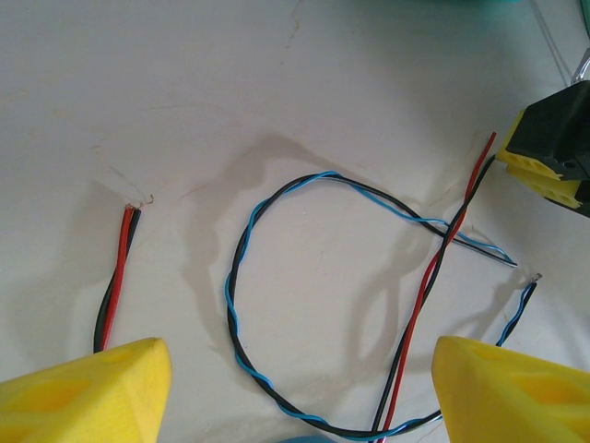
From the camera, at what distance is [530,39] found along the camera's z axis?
1.128 ft

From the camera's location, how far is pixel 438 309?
244mm

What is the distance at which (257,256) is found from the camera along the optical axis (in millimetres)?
195

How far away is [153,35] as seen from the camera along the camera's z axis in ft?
0.62

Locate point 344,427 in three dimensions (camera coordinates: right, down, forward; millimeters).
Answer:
(27, 116, 202)

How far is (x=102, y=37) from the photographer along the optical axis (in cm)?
17.8

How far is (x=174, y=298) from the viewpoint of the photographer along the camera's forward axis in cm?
17.4

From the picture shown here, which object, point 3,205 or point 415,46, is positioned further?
point 415,46

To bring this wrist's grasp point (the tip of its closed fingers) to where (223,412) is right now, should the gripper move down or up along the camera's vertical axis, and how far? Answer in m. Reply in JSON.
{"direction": "down", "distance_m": 0.058}

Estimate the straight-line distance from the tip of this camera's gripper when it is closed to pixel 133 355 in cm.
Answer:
4.0

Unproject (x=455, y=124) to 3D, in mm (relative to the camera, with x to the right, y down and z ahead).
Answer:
(124, -75, 280)

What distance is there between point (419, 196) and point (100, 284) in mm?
202

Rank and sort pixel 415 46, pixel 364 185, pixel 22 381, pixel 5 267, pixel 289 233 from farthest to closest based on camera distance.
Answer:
pixel 415 46
pixel 364 185
pixel 289 233
pixel 5 267
pixel 22 381

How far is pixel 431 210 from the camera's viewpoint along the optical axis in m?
0.26

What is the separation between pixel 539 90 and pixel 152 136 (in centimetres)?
34.8

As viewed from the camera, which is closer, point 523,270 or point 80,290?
point 80,290

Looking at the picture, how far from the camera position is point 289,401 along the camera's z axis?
0.19 meters

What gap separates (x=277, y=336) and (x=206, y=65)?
15.2cm

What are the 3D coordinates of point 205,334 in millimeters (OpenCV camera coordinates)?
(-44, 56, 178)

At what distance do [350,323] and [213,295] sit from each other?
0.08 meters

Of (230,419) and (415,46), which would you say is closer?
(230,419)

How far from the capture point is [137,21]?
18.7 centimetres

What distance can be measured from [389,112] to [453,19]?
0.12 m

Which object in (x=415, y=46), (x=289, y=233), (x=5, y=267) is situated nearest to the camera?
(x=5, y=267)

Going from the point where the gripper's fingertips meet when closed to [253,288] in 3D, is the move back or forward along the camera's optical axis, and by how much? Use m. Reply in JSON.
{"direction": "forward", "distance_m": 0.098}

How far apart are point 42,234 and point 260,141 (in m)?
0.12

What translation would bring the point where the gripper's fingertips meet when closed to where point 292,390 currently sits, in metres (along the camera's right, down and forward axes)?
(-0.003, 0.056, 0.099)
